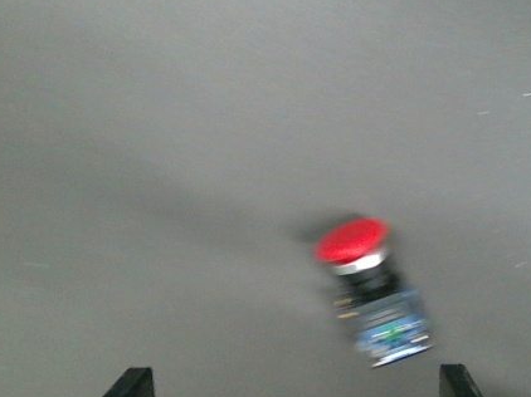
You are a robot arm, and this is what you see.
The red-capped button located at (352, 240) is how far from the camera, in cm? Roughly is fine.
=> 26 centimeters
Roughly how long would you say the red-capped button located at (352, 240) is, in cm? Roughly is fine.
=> 4 centimeters
